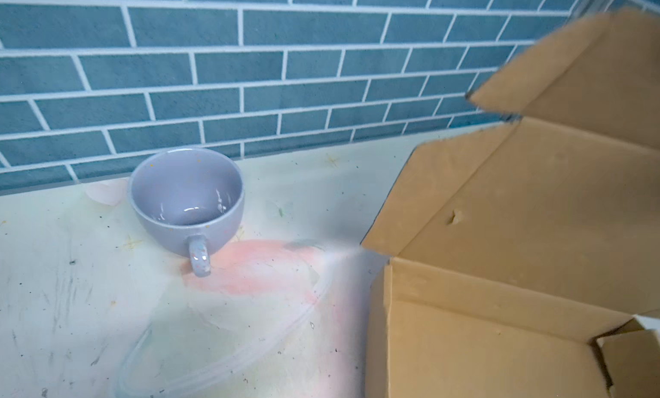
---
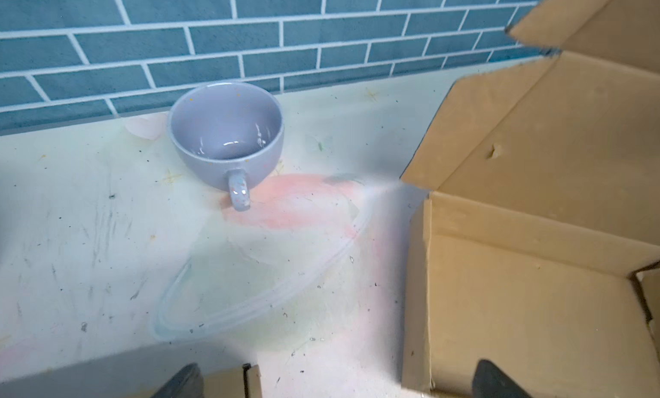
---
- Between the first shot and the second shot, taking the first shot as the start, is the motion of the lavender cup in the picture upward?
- Yes.
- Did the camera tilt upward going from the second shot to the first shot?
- Yes.
